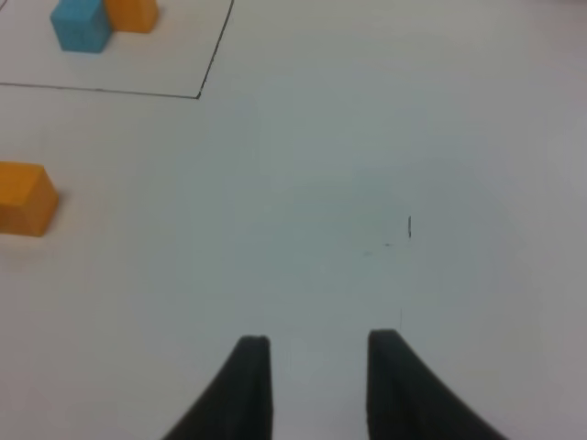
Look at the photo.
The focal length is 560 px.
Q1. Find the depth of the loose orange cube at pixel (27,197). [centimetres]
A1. 41.2 cm.

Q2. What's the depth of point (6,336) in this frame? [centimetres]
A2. 37.9 cm.

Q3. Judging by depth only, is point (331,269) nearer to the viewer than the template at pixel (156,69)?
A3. Yep.

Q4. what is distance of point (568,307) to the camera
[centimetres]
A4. 40.1 cm.

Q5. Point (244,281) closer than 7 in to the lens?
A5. Nope.

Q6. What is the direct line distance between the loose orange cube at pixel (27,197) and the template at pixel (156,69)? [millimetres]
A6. 206 mm.

